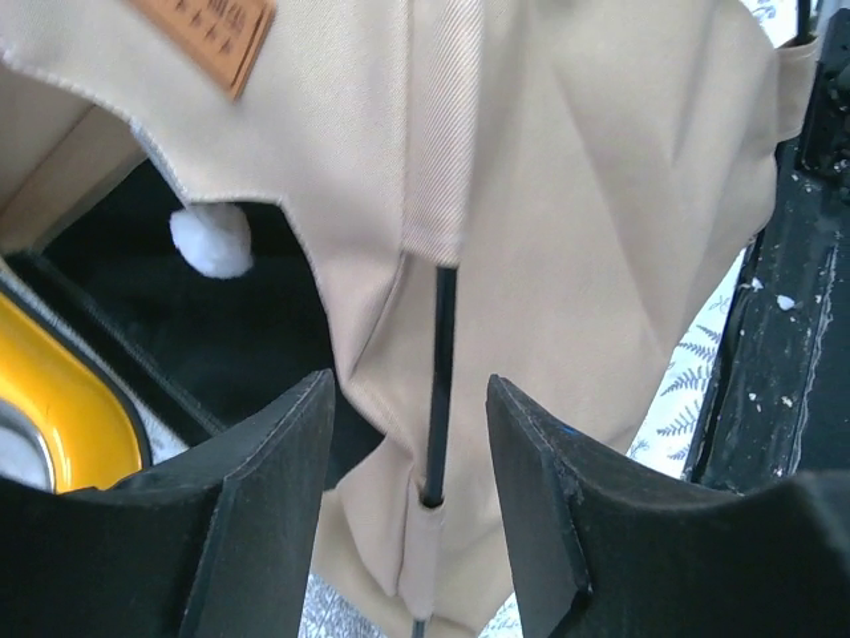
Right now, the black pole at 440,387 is 0.01 m from the gripper tips.
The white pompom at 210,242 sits 0.19 m from the gripper's fingertips.
